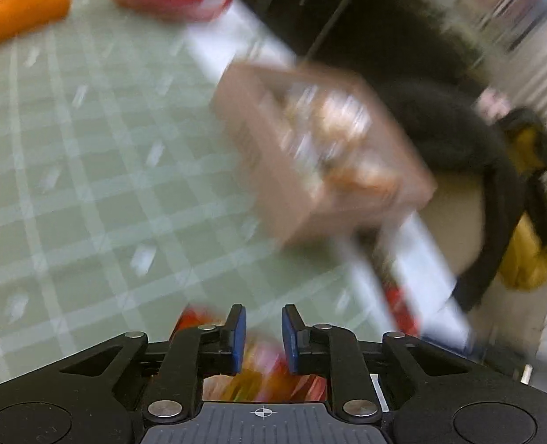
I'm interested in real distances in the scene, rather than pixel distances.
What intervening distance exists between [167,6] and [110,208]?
0.371 metres

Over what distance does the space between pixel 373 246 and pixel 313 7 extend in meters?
2.179

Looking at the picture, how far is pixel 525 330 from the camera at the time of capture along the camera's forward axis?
6.946ft

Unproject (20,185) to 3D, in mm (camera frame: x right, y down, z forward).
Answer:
(-202, -32, 209)

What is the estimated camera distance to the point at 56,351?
0.166 metres

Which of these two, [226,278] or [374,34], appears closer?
[226,278]

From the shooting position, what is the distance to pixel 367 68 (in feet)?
6.632

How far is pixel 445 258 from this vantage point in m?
0.657

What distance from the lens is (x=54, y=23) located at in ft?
1.072

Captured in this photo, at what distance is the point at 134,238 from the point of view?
0.777ft

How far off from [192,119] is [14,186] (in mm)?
196

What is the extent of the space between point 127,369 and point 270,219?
0.770 feet

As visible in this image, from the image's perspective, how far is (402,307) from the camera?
0.322 m

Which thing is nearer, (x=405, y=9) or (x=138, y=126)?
(x=138, y=126)

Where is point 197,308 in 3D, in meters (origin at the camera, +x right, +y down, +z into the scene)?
(-0.055, 0.062, 0.230)

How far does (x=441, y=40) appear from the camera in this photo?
1.558m

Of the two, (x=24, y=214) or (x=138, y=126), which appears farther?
(x=138, y=126)

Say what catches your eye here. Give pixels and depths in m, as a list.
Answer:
- red pouch (261, 365): 0.211 m
- box (306, 206): 0.262 m
